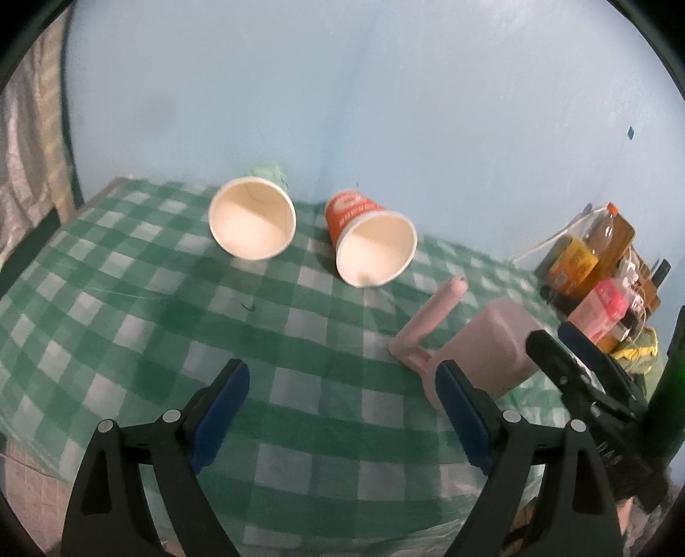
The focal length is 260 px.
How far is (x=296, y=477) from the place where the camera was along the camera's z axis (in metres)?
0.14

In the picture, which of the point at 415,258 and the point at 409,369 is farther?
the point at 415,258

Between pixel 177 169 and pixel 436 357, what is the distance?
43.0 cm

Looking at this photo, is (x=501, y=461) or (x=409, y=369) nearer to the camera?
(x=501, y=461)

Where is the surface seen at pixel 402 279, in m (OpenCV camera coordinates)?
(0.075, -0.012, 0.320)

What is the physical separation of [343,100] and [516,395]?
1.384 feet

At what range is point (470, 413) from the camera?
0.244 feet

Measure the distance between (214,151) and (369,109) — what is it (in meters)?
0.23

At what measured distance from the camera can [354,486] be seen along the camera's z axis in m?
0.14

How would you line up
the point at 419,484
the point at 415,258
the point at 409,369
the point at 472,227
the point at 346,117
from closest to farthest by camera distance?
the point at 419,484, the point at 409,369, the point at 346,117, the point at 415,258, the point at 472,227

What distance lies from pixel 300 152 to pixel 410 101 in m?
0.17

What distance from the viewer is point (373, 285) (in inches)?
11.45

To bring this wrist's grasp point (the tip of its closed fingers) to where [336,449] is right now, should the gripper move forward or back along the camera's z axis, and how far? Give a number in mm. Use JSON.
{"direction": "forward", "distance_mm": 29}

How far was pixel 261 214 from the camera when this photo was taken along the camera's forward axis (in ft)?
0.88

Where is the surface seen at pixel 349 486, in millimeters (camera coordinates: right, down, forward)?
(5, 133, 142)

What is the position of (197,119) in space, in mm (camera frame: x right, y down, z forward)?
(-203, -238, 271)

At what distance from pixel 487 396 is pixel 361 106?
1.138ft

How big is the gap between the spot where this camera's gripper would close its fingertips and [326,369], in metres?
0.08

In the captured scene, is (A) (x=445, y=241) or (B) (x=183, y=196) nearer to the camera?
(B) (x=183, y=196)

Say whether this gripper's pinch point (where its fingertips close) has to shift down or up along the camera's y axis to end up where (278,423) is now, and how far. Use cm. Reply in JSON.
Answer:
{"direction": "down", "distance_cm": 5.8}

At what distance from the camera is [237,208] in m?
0.25

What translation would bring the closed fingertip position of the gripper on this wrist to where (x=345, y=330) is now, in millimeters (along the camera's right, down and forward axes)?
(4, 3, 107)

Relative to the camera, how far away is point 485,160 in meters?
0.34

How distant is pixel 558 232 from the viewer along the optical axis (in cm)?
42.6

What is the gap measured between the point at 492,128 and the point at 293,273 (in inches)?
14.11

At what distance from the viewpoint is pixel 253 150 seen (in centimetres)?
31.9

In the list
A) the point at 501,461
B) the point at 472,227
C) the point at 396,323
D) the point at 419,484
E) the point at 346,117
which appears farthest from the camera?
the point at 472,227
